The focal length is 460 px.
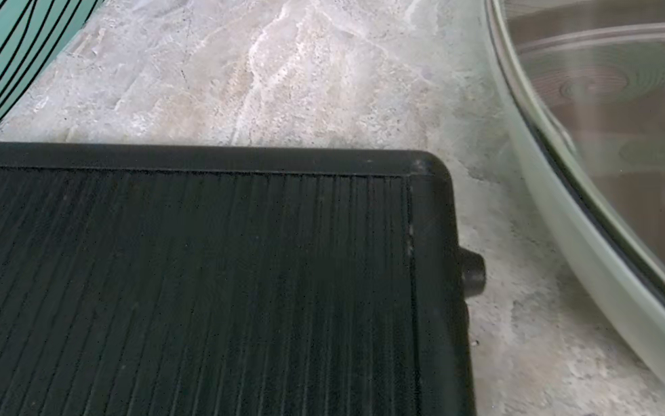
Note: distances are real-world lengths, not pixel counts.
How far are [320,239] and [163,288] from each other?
45 millimetres

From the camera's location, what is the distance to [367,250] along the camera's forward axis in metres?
0.131

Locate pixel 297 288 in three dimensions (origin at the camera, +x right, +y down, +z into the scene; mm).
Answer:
(-9, 20, 126)

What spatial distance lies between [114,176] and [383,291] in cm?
9.7

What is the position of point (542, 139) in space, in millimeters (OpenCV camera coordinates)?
(46, -14, 97)

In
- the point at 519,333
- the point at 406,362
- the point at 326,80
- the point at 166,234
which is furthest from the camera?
the point at 326,80

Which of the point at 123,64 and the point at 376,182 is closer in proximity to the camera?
the point at 376,182

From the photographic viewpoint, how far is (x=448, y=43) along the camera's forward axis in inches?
10.12

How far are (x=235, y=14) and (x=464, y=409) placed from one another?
25.4 centimetres

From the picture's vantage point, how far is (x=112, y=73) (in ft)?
0.856

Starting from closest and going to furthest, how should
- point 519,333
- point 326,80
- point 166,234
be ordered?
point 166,234
point 519,333
point 326,80

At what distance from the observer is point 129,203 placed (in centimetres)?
14.9

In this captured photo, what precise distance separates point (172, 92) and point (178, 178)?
11.6cm

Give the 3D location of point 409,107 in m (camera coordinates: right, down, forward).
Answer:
(0.040, -0.050, 0.234)

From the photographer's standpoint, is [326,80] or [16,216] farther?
[326,80]

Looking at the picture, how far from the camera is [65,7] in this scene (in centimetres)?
34.1

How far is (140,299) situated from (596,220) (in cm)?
11.4

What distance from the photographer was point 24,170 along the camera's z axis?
0.158m

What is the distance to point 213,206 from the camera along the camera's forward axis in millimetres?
145

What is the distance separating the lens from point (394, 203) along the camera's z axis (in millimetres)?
139

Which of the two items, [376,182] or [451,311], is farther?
[376,182]

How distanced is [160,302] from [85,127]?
15.3cm

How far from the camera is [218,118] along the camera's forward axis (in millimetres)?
237
